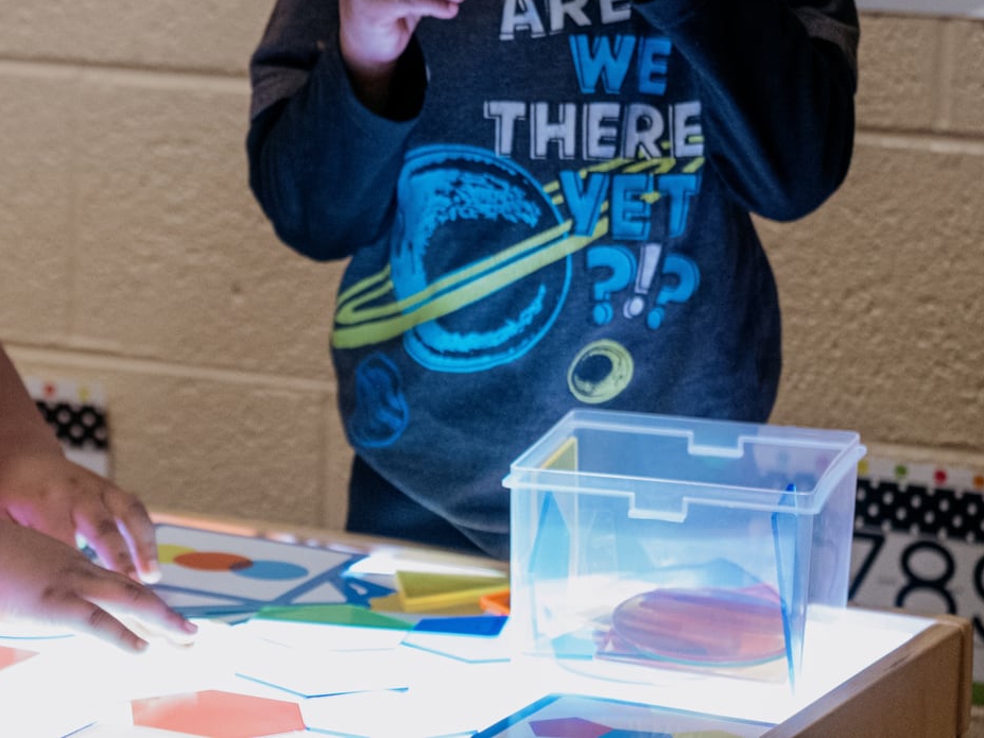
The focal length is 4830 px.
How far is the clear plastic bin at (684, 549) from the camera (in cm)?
252.0
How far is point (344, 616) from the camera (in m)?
2.58
